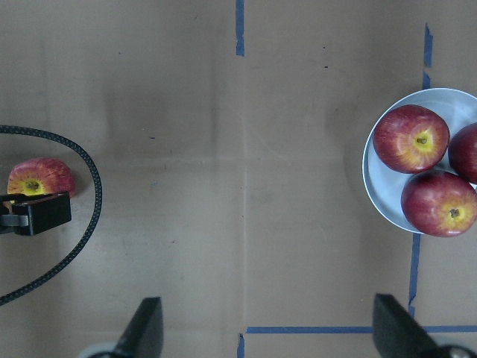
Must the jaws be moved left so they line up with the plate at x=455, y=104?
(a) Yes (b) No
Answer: b
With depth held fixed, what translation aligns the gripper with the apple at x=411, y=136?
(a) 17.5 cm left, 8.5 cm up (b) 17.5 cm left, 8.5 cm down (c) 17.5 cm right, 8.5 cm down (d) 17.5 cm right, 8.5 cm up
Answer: d
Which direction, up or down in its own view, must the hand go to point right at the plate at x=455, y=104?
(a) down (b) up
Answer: b
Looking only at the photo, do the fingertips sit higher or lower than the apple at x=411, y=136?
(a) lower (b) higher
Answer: a
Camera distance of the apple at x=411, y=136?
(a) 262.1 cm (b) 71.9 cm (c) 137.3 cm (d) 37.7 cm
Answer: d
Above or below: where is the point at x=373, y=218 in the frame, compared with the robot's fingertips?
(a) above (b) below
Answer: a
